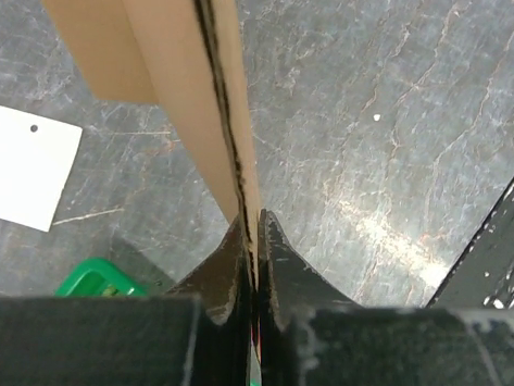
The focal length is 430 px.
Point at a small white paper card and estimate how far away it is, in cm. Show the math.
Location: (14, 183)
Endpoints: (2, 218), (37, 116)
Apparent size = sqrt((37 - 2)^2 + (218 - 116)^2) = 108 px
True size ≈ 10.5 cm
Depth = focal length * true size / apparent size = 430 * 10.5 / 108 = 41.8 cm
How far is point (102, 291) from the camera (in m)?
0.371
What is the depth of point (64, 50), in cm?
44.8
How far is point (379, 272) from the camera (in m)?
0.416
